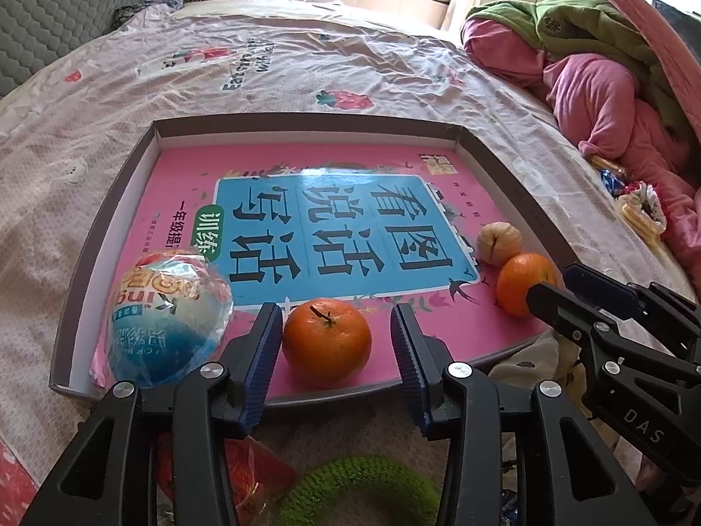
Input: Estimate the orange near (327, 341)'s real width, not how big it looks in the image.
Output: ~3.6cm
Input: What distance is the tray near (94, 248) from the camera at?
Output: ~13.1cm
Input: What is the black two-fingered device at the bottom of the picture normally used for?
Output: It is used for gripping and picking up objects.
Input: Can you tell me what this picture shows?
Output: Black gripper fingers reach toward a shallow box on a bed, which holds orange citrus fruits, a plastic-wrapped round item, a small pale bulb-like object and a pink and blue printed sheet or book with Chinese writing.
